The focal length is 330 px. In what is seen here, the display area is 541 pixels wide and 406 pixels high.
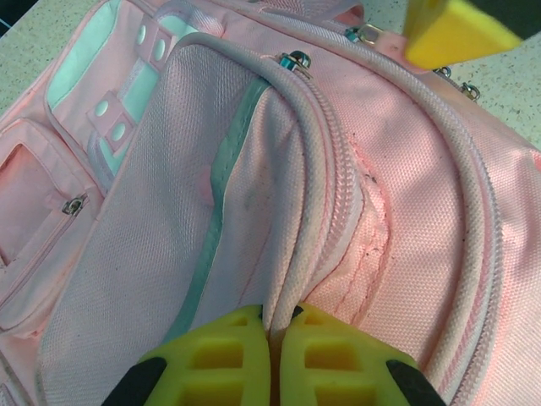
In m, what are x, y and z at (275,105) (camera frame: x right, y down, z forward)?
(0.002, -0.028, 0.095)

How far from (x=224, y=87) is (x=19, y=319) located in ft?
0.68

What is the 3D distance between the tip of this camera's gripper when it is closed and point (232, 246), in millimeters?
27

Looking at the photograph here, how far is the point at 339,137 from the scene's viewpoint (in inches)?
3.40

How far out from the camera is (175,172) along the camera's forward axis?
0.13 metres

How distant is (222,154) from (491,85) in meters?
0.25

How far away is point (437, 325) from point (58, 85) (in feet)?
0.99

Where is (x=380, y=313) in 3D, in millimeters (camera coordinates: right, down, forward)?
(31, 31, 91)

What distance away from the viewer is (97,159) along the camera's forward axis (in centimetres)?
22.5

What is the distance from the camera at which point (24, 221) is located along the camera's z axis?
0.810ft

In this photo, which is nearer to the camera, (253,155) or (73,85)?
(253,155)

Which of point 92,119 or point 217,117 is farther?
point 92,119

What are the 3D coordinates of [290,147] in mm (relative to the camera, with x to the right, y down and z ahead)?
(5, -15, 87)

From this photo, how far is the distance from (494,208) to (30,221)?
0.29 m

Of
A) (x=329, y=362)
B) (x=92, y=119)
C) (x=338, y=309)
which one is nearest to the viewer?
(x=329, y=362)

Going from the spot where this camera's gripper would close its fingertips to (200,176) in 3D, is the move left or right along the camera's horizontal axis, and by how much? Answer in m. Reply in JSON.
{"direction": "left", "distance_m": 0.027}

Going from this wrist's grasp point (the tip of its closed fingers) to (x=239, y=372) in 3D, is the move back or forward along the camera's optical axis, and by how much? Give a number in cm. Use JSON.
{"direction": "back", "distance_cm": 3.5}

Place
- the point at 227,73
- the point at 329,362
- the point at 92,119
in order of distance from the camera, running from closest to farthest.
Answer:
the point at 329,362, the point at 227,73, the point at 92,119

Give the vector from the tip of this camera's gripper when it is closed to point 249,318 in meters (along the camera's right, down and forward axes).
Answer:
(-0.006, -0.006, -0.012)

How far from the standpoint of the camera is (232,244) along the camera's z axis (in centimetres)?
10.6

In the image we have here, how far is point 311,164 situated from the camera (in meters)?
0.08

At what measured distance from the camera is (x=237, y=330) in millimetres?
74

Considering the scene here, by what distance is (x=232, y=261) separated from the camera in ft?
0.34

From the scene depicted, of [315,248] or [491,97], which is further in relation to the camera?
[491,97]

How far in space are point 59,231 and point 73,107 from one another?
95 millimetres

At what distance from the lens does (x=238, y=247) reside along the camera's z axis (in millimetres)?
103
